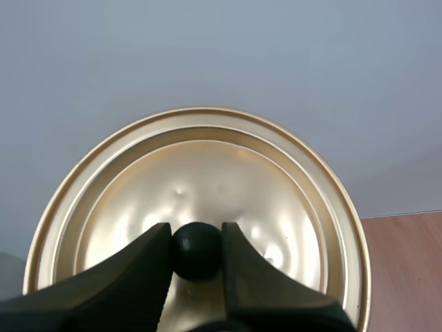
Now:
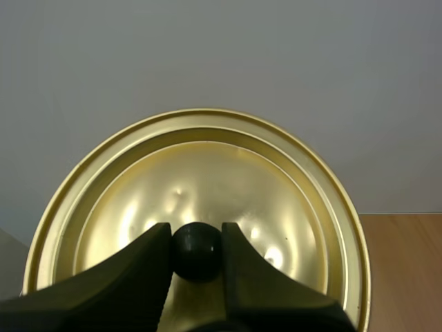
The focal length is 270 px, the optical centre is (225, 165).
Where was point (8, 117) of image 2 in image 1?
[19, 182]
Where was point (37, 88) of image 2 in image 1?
[44, 158]
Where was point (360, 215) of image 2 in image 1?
[362, 220]
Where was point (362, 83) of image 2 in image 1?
[355, 123]
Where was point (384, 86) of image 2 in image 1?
[376, 123]
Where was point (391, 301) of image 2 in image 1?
[396, 304]
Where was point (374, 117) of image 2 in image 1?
[369, 146]
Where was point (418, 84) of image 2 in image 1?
[409, 117]
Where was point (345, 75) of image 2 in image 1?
[338, 118]
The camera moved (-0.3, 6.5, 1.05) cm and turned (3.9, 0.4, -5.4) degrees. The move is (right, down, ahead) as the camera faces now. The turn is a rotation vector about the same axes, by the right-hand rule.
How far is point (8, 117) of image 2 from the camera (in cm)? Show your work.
Same point in image 1: (19, 182)
Lens distortion: small
Corrected for the turn = (19, 182) rotated by (-3.9, -0.4, 5.4) degrees = (14, 181)
Shift in y = 181 - 117 = 64 px
Pixels from centre = 181 - 165 = 16 px
Depth = (focal length · move down - pixels from centre · move ahead) / shift = (270 · 6.5 - 16 · 1.05) / 64 = (1755 - 16.8) / 64 = 1738.2 / 64 = 27.2 cm
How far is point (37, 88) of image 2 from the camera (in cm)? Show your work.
Same point in image 1: (44, 158)
Lens distortion: small
Corrected for the turn = (44, 158) rotated by (-3.9, -0.4, 5.4) degrees = (42, 159)
Shift in y = 159 - 88 = 71 px
Pixels from centre = 159 - 165 = -6 px
Depth = (focal length · move down - pixels from centre · move ahead) / shift = (270 · 6.5 - (-6) · 1.05) / 71 = (1755 - (-6.3)) / 71 = 1761.3 / 71 = 24.8 cm
